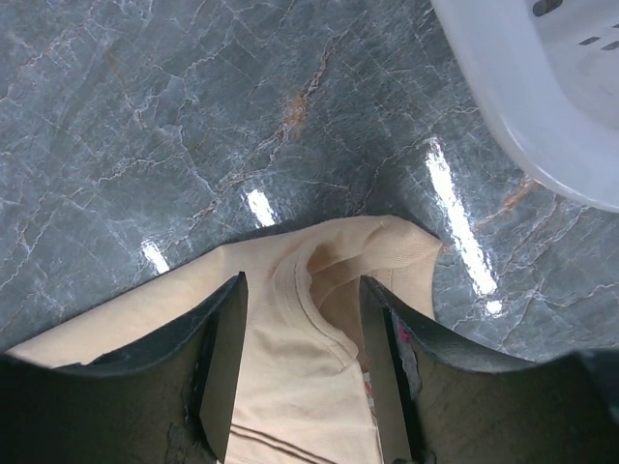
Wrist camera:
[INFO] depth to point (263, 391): 21.0 centimetres.
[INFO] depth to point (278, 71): 17.8 centimetres.
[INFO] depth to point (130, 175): 21.0 centimetres.
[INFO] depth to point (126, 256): 22.9 centimetres.
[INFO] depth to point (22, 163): 22.1 centimetres.
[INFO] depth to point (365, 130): 17.9 centimetres.
